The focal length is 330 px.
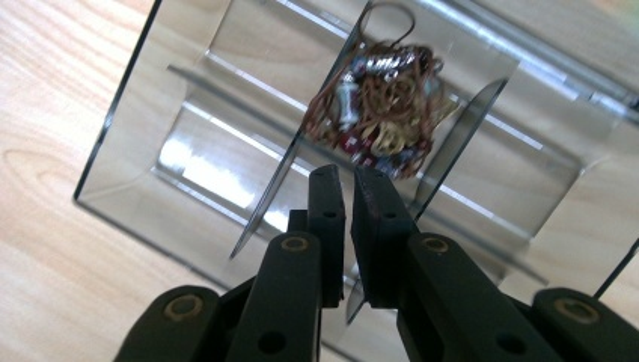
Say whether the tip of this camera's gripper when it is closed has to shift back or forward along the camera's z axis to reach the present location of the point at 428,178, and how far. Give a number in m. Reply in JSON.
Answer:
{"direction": "forward", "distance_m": 0.042}

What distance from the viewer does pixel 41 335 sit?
19.0 centimetres

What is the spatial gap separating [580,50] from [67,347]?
307 mm

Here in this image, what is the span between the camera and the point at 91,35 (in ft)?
0.523

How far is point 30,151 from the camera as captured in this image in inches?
6.78

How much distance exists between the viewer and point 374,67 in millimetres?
132

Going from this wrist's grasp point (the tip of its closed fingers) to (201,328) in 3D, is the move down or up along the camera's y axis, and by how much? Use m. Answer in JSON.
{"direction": "down", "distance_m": 0.017}

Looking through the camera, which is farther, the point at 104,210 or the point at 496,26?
the point at 104,210

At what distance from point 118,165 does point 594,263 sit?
240 mm

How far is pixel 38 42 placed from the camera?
16.3cm

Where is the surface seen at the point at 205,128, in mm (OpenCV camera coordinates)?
(-55, -25, 160)

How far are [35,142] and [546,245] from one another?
10.35 inches

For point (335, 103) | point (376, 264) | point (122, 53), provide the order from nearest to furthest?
point (376, 264) → point (335, 103) → point (122, 53)

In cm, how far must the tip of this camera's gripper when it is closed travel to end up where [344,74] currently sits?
5.4

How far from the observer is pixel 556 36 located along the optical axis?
0.141m

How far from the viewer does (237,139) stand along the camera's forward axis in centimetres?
16.0

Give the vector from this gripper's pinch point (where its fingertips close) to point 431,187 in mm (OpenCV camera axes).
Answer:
(44, -3, 40)

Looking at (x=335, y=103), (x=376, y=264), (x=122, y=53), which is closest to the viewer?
(x=376, y=264)

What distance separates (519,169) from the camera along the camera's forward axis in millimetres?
150

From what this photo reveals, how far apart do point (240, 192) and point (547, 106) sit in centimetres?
14.8

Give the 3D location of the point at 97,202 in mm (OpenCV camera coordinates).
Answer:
(-118, 12, 173)

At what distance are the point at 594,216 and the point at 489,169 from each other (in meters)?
0.053

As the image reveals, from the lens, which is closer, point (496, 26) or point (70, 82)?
point (496, 26)

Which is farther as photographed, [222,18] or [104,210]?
[104,210]

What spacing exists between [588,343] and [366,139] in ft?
0.324

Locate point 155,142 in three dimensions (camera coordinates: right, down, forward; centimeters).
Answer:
(-8.2, -1.9, 16.5)

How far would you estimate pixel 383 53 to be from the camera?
0.436ft
